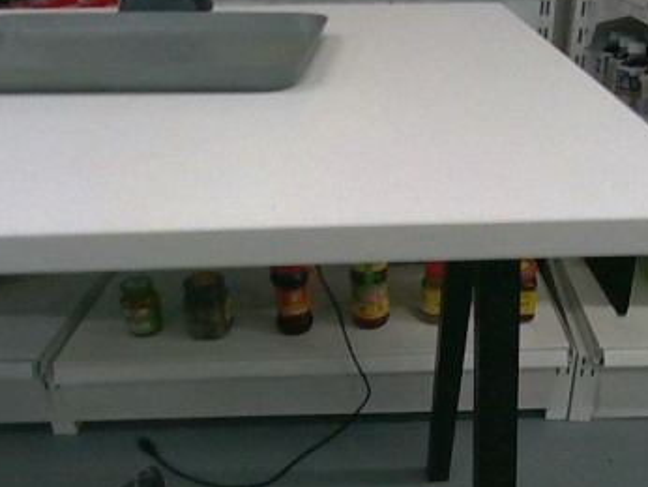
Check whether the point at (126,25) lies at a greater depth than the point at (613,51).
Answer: nope
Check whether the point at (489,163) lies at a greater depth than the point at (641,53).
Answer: nope
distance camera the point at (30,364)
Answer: approximately 4.3ft
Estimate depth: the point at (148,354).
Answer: approximately 4.3ft
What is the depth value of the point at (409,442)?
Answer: approximately 4.3ft
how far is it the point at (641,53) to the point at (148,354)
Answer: approximately 3.2ft
